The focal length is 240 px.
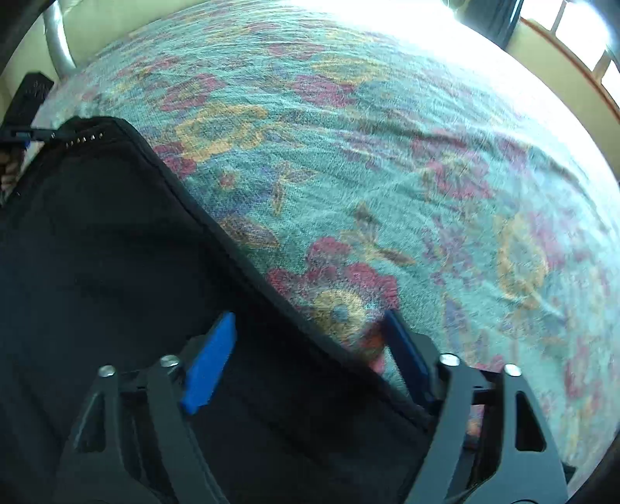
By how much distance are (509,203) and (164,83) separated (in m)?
0.357

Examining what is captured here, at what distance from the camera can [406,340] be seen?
82 mm

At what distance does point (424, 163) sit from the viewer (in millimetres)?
140

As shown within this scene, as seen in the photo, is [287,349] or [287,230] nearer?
[287,349]

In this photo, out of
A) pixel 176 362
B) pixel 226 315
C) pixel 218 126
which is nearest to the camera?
pixel 176 362

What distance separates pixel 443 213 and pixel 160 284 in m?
0.163

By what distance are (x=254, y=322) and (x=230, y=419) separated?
0.166 feet

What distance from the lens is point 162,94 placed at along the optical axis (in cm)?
17.2

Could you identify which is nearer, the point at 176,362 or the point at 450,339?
the point at 176,362

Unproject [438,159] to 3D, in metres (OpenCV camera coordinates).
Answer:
(0.088, -0.065, 0.141)

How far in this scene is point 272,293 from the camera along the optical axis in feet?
0.352

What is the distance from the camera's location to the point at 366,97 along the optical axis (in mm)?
163

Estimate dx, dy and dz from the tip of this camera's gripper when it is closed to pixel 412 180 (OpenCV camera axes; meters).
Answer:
(0.061, -0.081, 0.005)

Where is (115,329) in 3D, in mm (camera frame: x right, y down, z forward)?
(-107, 42, 93)

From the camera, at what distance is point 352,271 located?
0.117 metres

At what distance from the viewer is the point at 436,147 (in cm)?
14.5

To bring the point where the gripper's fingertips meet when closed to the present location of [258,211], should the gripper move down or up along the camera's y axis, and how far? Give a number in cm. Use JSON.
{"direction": "up", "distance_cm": 5.8}

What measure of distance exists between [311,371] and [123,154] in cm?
20.8

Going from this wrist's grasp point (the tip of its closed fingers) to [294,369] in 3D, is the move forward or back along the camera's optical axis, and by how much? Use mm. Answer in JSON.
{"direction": "back", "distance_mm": 32}

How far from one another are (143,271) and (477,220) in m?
0.200

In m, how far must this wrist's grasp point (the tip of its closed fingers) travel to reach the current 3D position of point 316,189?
0.072

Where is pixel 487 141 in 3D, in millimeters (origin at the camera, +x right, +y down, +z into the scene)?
(158, -99, 154)

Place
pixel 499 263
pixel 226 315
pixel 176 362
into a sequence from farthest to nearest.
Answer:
1. pixel 499 263
2. pixel 226 315
3. pixel 176 362

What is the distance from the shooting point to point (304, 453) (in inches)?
3.18

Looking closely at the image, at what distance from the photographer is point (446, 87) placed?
7.20 inches

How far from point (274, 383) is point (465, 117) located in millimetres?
257
